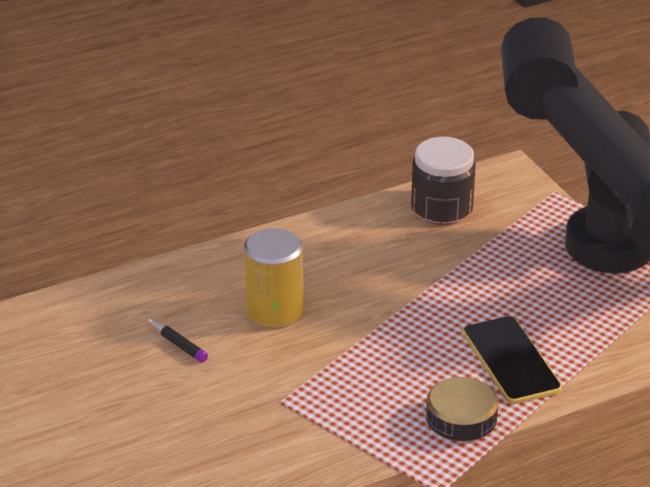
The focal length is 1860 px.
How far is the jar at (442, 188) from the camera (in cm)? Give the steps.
True span ≈ 11.9 cm
Endpoints: (441, 224), (444, 137)
Span in the image = √((444 − 441)² + (224 − 137)²) = 87 px
Distance = focal length × true span / span in the image = 1860 × 11.9 / 87 = 254.4 cm
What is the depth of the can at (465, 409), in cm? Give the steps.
True span ≈ 8.3 cm
Endpoints: (426, 409), (497, 409)
Span in the image = 497 − 426 = 71 px
Distance = focal length × true span / span in the image = 1860 × 8.3 / 71 = 217.4 cm
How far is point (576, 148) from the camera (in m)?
2.31
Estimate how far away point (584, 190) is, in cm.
419.8
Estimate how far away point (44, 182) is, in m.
4.22
